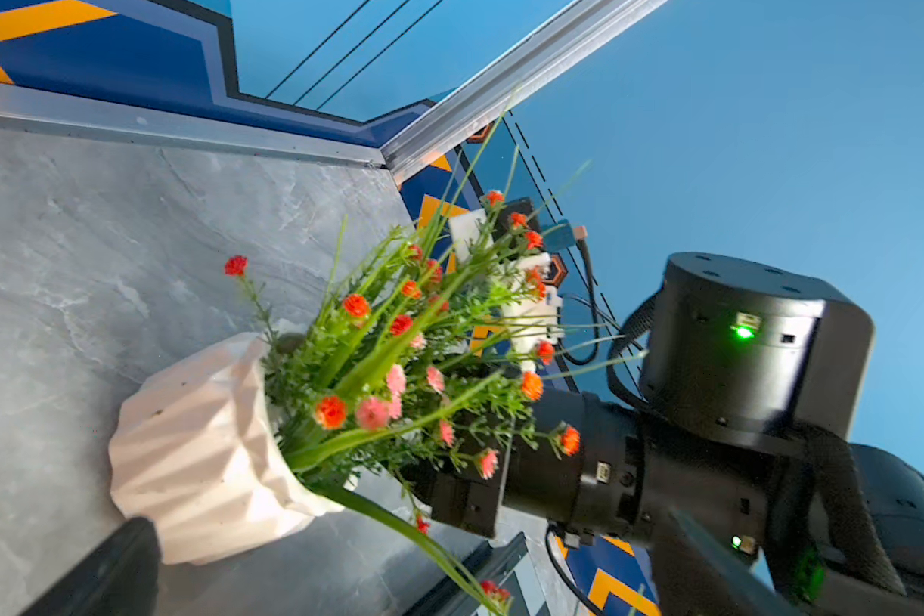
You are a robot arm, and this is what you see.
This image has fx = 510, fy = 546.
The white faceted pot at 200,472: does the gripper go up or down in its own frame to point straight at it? down
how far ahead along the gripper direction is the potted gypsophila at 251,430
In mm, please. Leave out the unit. 89
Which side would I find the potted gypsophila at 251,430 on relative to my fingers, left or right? left
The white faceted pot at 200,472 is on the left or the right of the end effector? left
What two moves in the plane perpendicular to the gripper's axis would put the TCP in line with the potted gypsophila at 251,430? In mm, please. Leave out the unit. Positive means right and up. [-63, -63]
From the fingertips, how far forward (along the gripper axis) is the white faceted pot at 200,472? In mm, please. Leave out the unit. 87
